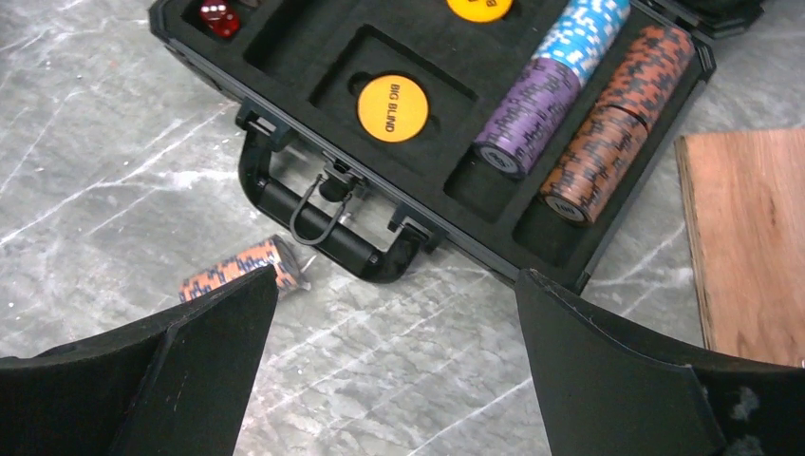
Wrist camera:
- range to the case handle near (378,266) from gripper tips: 13.3 cm.
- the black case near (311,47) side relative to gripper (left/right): Left.
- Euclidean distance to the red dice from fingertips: 23.9 cm.
